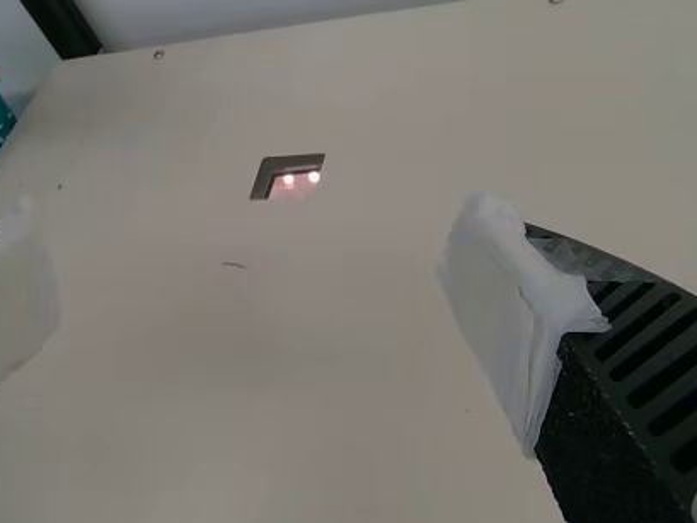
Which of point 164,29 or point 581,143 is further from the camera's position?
point 164,29

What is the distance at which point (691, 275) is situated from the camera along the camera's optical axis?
44.1cm

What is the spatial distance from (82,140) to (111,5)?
0.21 m

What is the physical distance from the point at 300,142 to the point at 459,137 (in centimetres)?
14.5

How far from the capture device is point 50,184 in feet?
2.26

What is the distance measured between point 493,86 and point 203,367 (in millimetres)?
341

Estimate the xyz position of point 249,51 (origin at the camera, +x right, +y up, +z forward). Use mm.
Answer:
(-109, 231, 726)

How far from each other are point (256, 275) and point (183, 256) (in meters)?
0.08

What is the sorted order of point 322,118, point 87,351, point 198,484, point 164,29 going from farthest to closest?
point 164,29, point 322,118, point 87,351, point 198,484

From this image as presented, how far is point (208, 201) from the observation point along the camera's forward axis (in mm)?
604

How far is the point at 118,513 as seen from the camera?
0.45 meters

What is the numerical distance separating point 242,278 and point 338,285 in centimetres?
8.3

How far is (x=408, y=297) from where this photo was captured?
0.49 metres

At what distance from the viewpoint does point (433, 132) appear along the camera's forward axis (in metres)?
0.58

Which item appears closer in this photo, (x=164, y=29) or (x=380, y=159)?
(x=380, y=159)

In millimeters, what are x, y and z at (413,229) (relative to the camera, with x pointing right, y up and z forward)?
(49, 25, 522)

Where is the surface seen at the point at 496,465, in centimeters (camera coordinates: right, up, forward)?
(8.6, -12.0, 40.5)

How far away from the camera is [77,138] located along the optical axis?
0.72 meters

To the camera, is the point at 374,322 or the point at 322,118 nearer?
the point at 374,322

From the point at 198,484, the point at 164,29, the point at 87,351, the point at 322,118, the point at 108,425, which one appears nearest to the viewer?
the point at 198,484

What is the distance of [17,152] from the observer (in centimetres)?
74.3

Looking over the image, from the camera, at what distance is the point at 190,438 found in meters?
0.47

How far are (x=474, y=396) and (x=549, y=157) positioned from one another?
0.20 m
